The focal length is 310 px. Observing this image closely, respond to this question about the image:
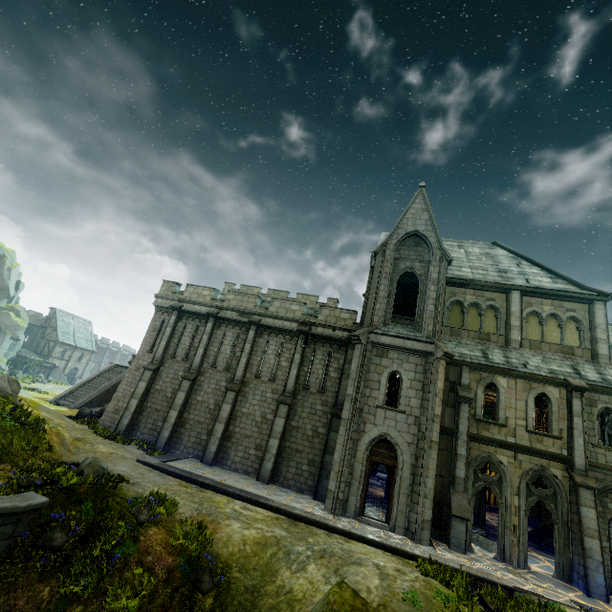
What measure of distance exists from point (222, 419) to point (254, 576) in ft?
32.5

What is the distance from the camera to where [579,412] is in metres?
14.5

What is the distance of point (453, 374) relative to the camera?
643 inches

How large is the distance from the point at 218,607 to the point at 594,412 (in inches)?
692

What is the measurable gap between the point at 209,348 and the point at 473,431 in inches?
642

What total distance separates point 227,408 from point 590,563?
17677 millimetres

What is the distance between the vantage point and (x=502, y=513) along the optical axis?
13930 millimetres

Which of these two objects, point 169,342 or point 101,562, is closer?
point 101,562

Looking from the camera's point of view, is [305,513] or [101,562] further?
[305,513]

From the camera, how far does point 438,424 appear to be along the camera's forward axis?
14711 millimetres

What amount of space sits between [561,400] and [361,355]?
9.88m

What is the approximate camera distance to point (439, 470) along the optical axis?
1487 centimetres

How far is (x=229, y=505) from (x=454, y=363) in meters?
12.8

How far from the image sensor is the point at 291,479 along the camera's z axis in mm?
16734

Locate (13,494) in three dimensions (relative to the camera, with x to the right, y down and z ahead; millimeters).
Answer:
(-8249, 5333, 8641)

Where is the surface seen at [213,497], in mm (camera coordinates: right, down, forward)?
(-3838, 7974, 12727)

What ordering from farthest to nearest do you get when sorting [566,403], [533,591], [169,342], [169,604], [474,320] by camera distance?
[474,320] → [169,342] → [566,403] → [533,591] → [169,604]

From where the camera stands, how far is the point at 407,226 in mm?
19031

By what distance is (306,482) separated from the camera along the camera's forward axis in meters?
16.6

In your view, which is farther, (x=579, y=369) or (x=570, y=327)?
(x=570, y=327)

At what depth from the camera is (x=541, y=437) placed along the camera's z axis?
14633 mm

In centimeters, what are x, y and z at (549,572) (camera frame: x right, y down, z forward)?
(1069, 1170, 1345)

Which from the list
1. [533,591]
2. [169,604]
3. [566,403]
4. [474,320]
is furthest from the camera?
[474,320]
